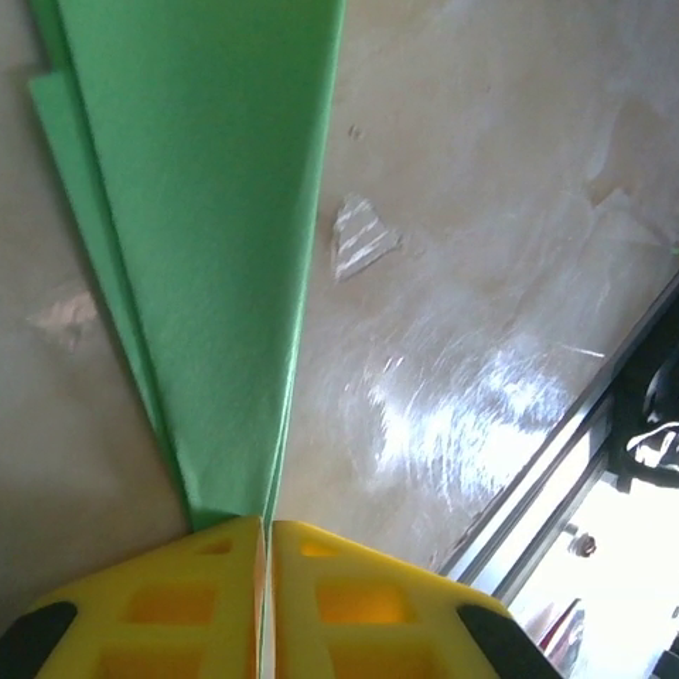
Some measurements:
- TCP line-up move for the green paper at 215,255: 0.6 centimetres to the left and 5.1 centimetres up.
